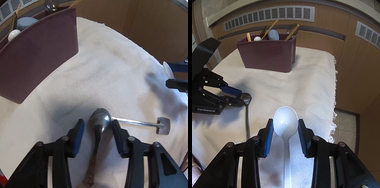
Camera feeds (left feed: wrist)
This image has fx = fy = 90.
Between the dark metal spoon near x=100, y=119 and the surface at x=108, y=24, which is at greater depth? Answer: The surface at x=108, y=24.
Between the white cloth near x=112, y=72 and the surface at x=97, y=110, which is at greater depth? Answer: The white cloth near x=112, y=72.
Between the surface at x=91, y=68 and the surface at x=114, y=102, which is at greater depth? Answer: The surface at x=91, y=68.
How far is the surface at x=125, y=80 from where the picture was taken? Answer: Around 15.2 centimetres.
